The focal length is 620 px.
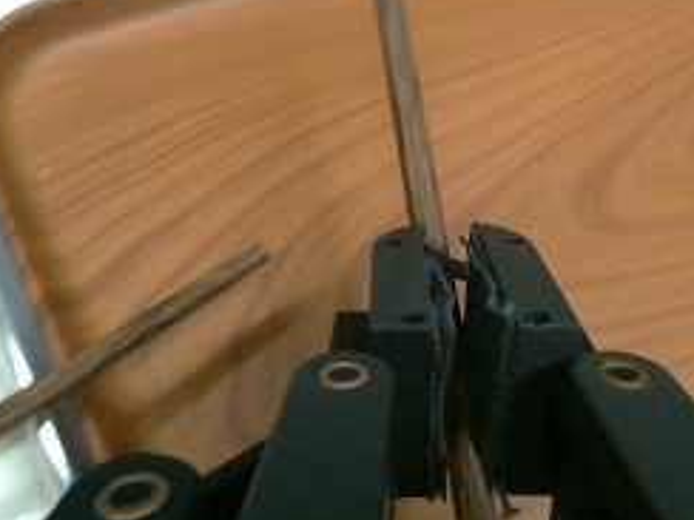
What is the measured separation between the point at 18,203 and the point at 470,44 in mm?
132

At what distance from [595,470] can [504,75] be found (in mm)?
144

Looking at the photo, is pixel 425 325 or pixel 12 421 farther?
pixel 12 421

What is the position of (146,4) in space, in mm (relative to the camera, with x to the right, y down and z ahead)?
(-57, -74, 182)

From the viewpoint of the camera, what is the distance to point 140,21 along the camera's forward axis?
18.2 cm

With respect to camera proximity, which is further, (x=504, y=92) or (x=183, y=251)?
(x=504, y=92)

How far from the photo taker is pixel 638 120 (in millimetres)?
178

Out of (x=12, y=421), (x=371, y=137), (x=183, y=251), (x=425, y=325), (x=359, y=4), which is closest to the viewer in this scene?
(x=425, y=325)

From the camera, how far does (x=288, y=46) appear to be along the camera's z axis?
0.598 ft

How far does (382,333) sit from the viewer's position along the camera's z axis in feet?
0.26

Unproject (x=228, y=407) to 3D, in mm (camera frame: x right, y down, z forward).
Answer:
(-24, 31, 130)

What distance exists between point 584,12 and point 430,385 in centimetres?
17.0

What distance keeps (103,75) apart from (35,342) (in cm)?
8.3

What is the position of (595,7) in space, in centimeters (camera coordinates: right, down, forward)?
(8.4, -8.5, 20.1)

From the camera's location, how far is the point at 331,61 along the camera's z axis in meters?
0.18

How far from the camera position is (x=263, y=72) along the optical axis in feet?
0.58

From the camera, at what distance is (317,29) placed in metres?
0.19

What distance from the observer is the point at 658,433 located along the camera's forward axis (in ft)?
0.20

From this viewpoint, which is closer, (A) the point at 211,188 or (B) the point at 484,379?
(B) the point at 484,379

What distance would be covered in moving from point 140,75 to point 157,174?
0.04 m

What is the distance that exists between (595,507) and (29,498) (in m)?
0.11

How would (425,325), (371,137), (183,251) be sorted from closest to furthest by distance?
(425,325) < (183,251) < (371,137)

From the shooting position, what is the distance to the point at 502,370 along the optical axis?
7.9 cm
